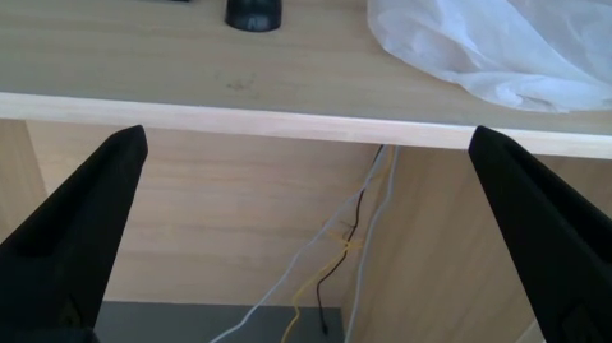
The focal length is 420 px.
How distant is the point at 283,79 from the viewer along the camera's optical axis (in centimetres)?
27.8

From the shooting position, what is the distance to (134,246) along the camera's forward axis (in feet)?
3.10

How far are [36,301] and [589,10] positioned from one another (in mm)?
324

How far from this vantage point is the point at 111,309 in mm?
1047

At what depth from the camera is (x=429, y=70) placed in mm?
312

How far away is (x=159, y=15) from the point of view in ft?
1.11

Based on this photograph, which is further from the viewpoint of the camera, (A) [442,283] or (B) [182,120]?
(A) [442,283]

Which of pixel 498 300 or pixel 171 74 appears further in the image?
pixel 498 300

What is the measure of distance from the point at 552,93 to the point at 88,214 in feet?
0.98

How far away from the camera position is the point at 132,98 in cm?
23.3

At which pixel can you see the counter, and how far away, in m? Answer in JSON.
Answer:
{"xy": [192, 109], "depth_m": 0.237}

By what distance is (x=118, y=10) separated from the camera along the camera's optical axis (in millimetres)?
334

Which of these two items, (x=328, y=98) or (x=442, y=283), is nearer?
(x=328, y=98)

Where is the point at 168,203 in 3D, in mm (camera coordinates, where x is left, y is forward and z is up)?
(298, 869, -68)

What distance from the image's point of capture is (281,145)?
800mm

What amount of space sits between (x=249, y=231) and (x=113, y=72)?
0.71 m

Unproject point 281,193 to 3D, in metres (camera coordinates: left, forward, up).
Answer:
(0.054, 0.875, -0.045)

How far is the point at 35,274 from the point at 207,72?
0.22 metres
